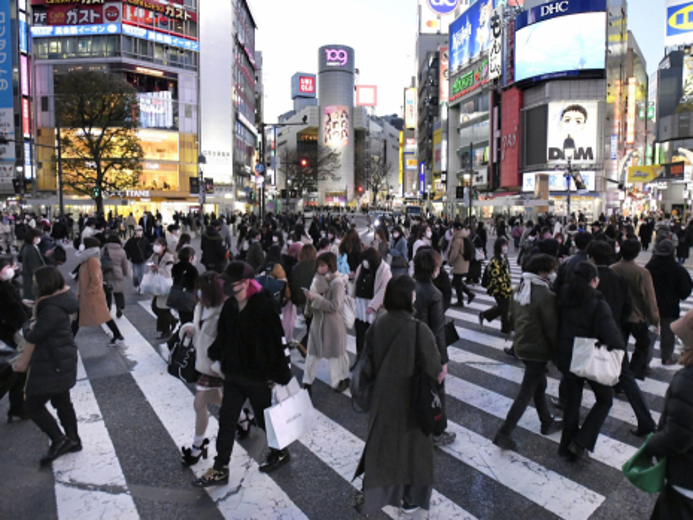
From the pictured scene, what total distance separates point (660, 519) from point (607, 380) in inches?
54.0

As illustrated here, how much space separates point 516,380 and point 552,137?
172 feet

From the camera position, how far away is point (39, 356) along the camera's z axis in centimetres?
453

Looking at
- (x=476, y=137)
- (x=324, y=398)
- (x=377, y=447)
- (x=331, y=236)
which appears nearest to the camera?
(x=377, y=447)

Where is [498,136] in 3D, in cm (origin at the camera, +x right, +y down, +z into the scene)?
(1747, -1419, 6340)

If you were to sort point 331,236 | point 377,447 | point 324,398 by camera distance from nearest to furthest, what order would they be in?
1. point 377,447
2. point 324,398
3. point 331,236

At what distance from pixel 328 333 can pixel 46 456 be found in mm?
2856

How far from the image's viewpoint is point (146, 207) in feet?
186

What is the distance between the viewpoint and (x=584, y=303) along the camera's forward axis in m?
4.39

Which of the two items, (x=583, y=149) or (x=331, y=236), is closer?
(x=331, y=236)

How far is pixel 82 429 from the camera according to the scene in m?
5.55

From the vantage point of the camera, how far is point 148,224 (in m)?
27.5

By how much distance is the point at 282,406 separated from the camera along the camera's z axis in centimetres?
407

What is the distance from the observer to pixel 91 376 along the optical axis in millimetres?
7305

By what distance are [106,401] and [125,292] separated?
8320 millimetres

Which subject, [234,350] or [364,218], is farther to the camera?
[364,218]

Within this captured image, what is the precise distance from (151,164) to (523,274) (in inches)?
2284

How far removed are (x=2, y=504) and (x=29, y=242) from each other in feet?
20.7

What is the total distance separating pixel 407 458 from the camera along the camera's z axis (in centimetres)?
352

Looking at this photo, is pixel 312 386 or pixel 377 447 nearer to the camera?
pixel 377 447

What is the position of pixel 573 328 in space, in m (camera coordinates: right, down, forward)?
(1.84, 0.55, 4.45)

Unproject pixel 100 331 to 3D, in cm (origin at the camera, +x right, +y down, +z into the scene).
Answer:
(-425, 124, 983)

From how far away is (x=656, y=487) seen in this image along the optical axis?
2.87 metres
